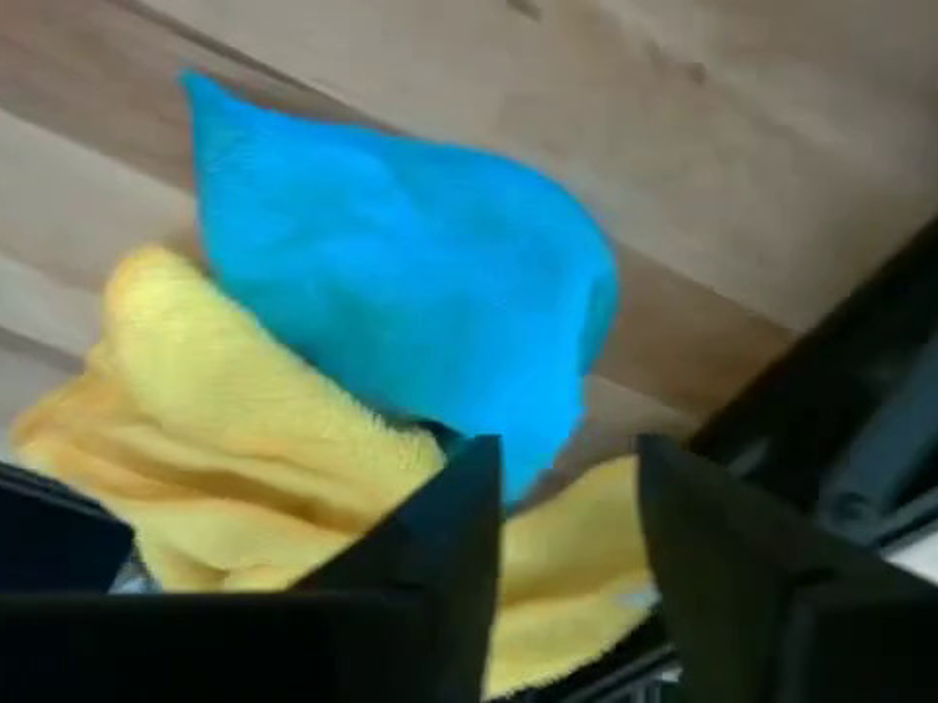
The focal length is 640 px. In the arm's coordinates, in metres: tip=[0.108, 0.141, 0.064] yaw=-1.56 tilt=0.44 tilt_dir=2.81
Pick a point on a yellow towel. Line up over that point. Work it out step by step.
Yellow towel: at (255, 450)
Going straight down, the gripper lands at: (603, 234)
Gap right in the picture: about -0.089 m
Gap up in the picture: about -0.051 m
Picture right, in the arm's axes = (cos(yaw), sin(yaw)) = (cos(-1.56), sin(-1.56)) = (0.011, -1.000)
Picture up, in the arm's axes = (-sin(yaw), cos(yaw)) = (1.000, 0.011)
Move = gap right * picture right + gap up * picture up = -0.089 * (0.011, -1.000) + (-0.051) * (1.000, 0.011) = (-0.052, 0.088) m
New position = tip + move = (0.108, 0.141) + (-0.052, 0.088) = (0.056, 0.229) m
Length of the move = sqrt((-0.052)^2 + 0.088^2) = 0.102 m
Lined up before the move (within 0.02 m)? 0.102 >= 0.02, so no
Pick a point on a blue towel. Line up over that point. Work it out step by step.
Blue towel: at (411, 256)
Going straight down, the gripper lands at: (603, 234)
Gap right in the picture: about -0.049 m
Gap up in the picture: about -0.006 m
Picture right, in the arm's axes = (cos(yaw), sin(yaw)) = (cos(-1.56), sin(-1.56)) = (0.011, -1.000)
Picture up, in the arm's axes = (-sin(yaw), cos(yaw)) = (1.000, 0.011)
Move = gap right * picture right + gap up * picture up = -0.049 * (0.011, -1.000) + (-0.006) * (1.000, 0.011) = (-0.007, 0.049) m
New position = tip + move = (0.108, 0.141) + (-0.007, 0.049) = (0.101, 0.190) m
Length of the move = sqrt((-0.007)^2 + 0.049^2) = 0.049 m
Lined up before the move (within 0.02 m)? 0.049 >= 0.02, so no
